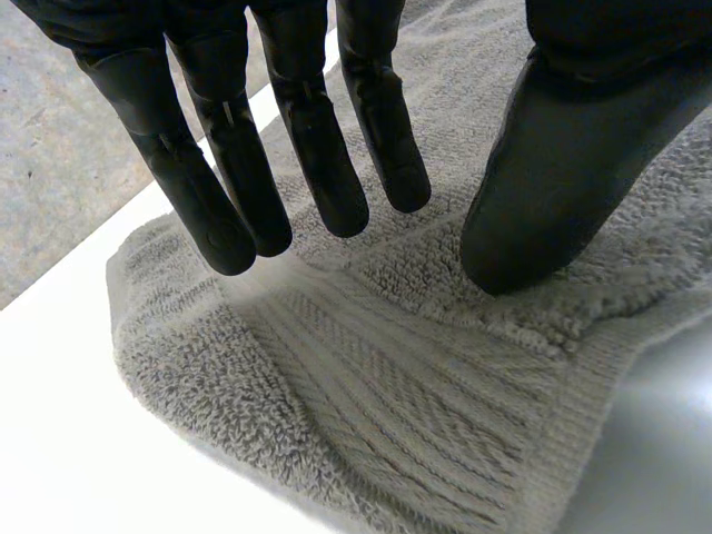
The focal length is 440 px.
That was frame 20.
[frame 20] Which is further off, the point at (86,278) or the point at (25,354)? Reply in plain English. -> The point at (86,278) is deeper.
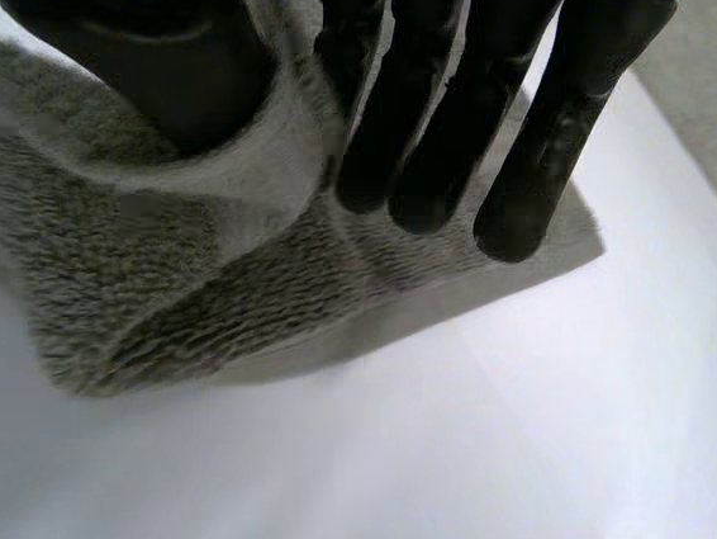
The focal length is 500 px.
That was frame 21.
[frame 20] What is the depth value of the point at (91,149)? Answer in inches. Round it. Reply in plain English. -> Roughly 23 inches from the viewpoint.
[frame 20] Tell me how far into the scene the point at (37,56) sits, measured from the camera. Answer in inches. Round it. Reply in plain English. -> About 21 inches.
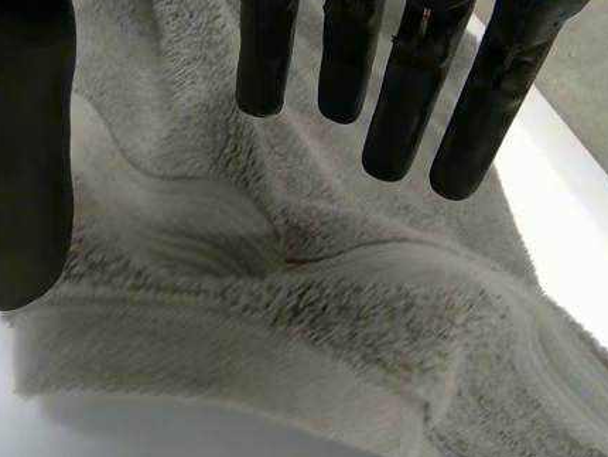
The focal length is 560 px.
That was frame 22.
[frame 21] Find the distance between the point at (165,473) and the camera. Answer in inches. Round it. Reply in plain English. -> About 6 inches.
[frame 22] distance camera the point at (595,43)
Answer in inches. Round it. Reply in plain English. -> Close to 27 inches.
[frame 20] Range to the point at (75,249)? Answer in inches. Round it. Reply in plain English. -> Maybe 23 inches.
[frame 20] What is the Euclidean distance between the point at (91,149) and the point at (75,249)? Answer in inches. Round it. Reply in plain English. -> Just about 5 inches.
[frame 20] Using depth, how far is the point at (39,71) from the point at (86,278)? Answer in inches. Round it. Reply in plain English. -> approx 11 inches
